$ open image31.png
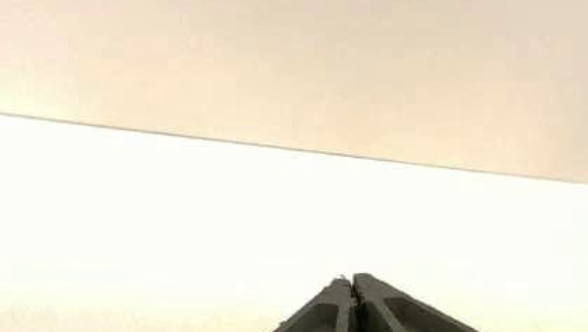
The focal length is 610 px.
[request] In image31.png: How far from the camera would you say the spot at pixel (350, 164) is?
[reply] From where the picture was taken, the spot at pixel (350, 164) is about 82.1 centimeters away.
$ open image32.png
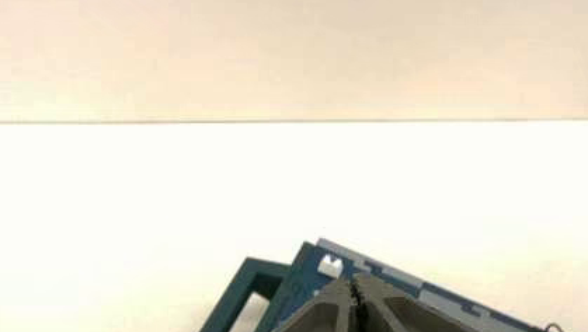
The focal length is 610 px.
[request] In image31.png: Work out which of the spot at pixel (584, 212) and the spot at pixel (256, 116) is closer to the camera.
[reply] Between the spot at pixel (584, 212) and the spot at pixel (256, 116), the one that comes first in depth is the spot at pixel (256, 116).
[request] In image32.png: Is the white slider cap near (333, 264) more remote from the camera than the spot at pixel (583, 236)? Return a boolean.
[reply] False
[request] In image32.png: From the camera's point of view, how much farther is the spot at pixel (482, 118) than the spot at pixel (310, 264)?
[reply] From the viewpoint, the spot at pixel (482, 118) is farther than the spot at pixel (310, 264) by approximately 31.8 centimeters.
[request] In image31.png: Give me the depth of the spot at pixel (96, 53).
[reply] The distance between the camera and the spot at pixel (96, 53) comes out to 68.0 centimeters.
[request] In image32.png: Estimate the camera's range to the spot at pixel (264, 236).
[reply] Measured from the camera, the spot at pixel (264, 236) is 64.7 centimeters away.
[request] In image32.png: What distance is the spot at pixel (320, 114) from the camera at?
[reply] The distance between the camera and the spot at pixel (320, 114) comes out to 78.5 centimeters.
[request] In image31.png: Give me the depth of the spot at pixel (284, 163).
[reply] The distance from the camera to the spot at pixel (284, 163) is 78.6 centimeters.
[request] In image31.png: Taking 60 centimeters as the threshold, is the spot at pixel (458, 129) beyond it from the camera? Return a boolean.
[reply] True
